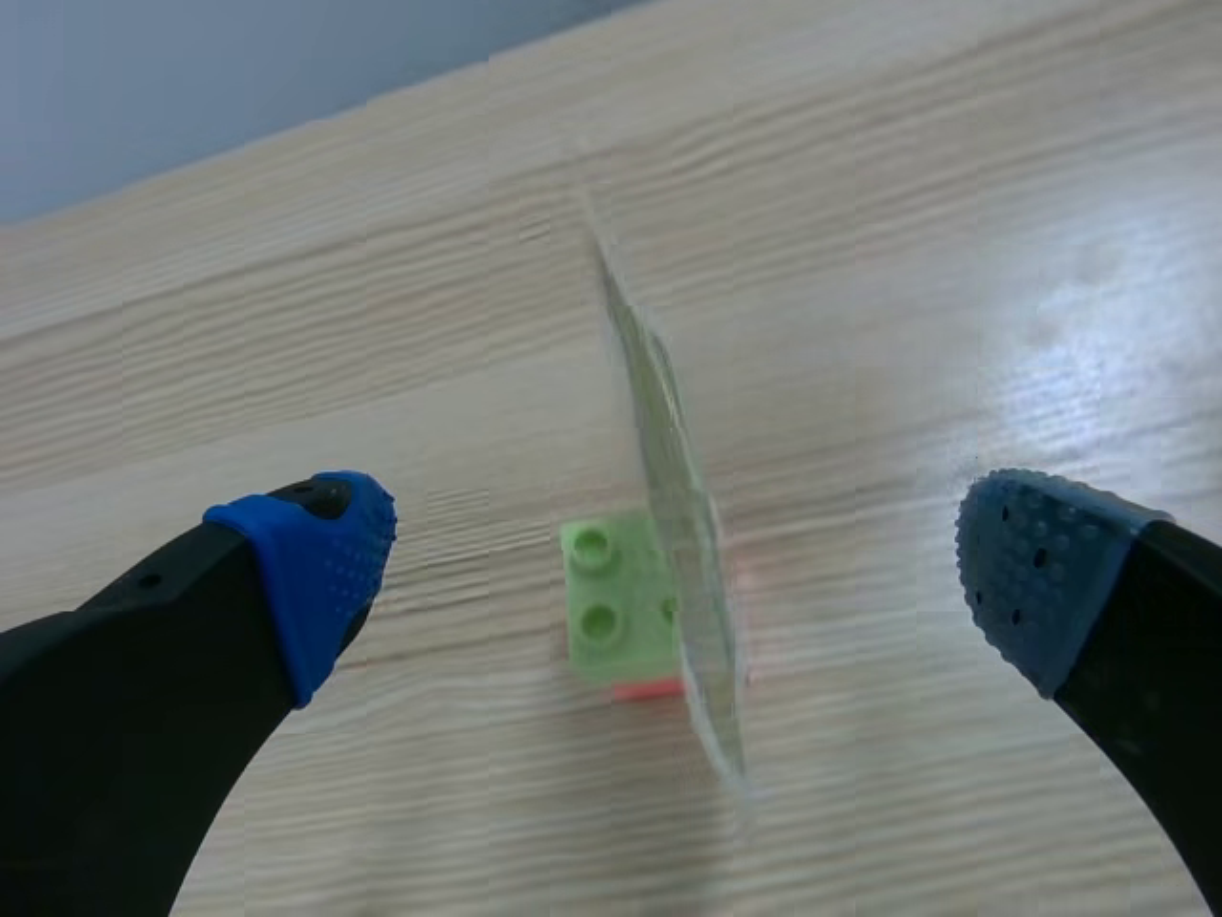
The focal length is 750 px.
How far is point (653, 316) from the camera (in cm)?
23.0
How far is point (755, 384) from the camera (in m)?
0.210
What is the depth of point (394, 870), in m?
0.183
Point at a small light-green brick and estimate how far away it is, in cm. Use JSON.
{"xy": [606, 595], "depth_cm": 15.1}
